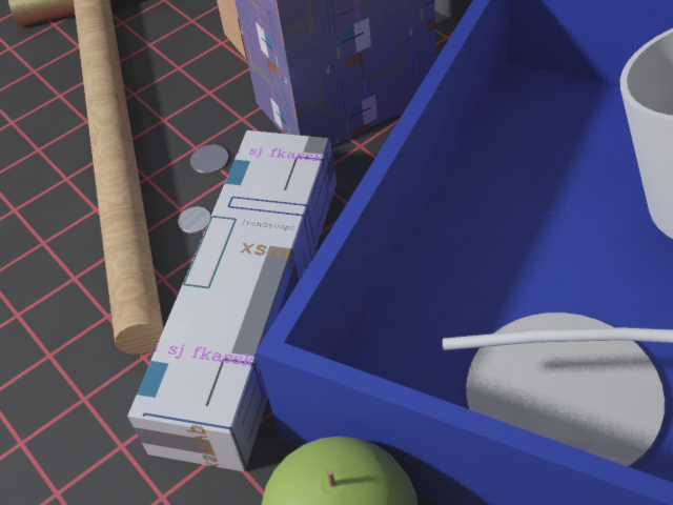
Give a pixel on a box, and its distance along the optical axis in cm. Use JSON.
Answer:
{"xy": [235, 302], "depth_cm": 45.7}

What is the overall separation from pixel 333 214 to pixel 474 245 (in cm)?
8.3

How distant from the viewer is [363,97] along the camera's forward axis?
55.9cm

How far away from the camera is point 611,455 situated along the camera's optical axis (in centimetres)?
42.2

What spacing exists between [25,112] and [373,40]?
0.242 metres

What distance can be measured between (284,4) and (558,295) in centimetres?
20.3

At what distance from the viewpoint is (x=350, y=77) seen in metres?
0.543

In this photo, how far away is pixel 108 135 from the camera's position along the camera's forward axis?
0.561 meters

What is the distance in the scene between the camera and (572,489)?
0.358 meters

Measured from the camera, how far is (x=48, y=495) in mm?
444

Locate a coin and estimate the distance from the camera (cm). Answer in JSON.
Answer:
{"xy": [209, 159], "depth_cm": 57.3}

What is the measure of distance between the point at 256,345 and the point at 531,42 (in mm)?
272

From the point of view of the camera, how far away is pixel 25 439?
1.523 ft

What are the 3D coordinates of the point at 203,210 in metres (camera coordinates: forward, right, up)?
(0.547, -0.076, 0.024)

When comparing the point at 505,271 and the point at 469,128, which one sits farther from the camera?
the point at 469,128

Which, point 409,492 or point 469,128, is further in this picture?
point 469,128

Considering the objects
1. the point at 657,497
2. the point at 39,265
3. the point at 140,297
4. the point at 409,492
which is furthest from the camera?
the point at 39,265

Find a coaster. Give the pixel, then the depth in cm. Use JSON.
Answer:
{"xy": [571, 388], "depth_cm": 44.5}

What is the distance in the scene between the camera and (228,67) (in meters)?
0.630

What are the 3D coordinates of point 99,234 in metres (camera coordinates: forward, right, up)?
(0.546, -0.136, 0.011)
